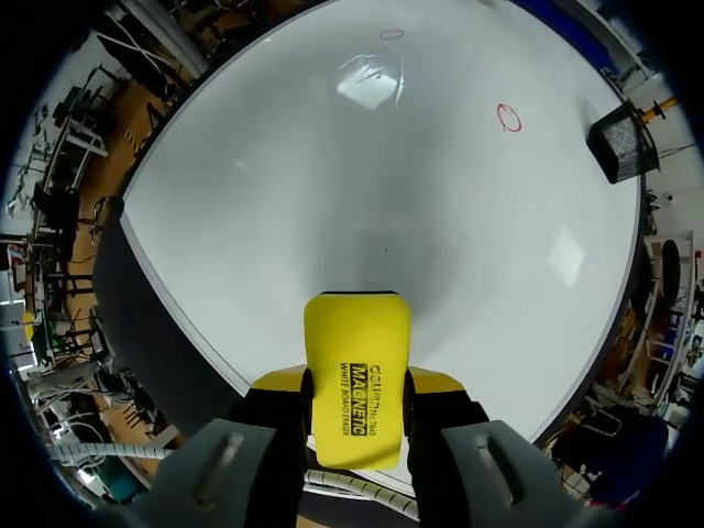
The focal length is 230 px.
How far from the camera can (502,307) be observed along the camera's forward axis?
0.158m

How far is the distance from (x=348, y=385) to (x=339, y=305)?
0.036m

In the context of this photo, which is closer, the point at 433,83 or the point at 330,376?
the point at 330,376

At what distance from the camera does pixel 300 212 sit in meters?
0.165

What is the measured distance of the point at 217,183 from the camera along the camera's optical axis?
6.64 inches

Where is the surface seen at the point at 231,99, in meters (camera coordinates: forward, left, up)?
(0.169, 0.133, 0.180)

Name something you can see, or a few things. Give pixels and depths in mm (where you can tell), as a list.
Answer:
- red rings [393,33]
- eraser [354,380]: 91 mm

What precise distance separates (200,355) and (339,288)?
0.150 meters

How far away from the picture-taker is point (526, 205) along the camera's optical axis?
0.156m

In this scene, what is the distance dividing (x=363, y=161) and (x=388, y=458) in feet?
0.631

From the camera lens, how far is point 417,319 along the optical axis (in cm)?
16.1

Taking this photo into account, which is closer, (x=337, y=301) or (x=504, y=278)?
(x=337, y=301)

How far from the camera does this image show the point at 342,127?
0.536ft

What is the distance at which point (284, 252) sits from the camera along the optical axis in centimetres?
16.6

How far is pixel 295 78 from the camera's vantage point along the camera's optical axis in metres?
0.165

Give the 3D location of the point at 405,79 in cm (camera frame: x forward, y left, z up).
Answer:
(16.0, -4.5, 17.8)

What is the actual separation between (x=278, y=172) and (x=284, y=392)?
0.515 feet

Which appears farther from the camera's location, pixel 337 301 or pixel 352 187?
pixel 352 187
